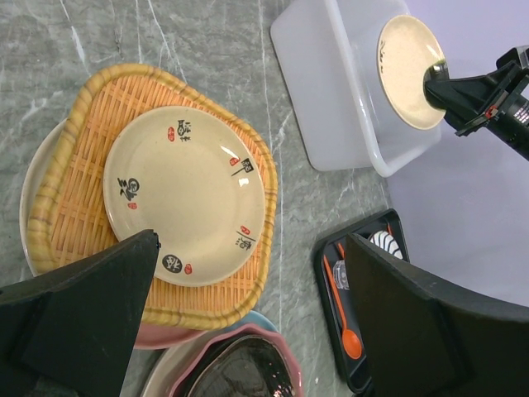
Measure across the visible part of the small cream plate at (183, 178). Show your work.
Physical size ≈ 14.9 cm
Edges: (121, 132), (249, 257)
Apparent size = √((249 - 121)² + (257 - 132)²) = 179 px
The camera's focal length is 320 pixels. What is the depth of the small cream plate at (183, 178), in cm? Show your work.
Depth = focal length × physical size / apparent size = 320 × 14.9 / 179 = 26.6 cm
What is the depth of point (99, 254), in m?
0.11
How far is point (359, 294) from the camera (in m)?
0.12
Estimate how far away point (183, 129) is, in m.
0.28
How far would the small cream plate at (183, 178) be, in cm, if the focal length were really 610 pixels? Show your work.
Depth = focal length × physical size / apparent size = 610 × 14.9 / 179 = 50.8 cm
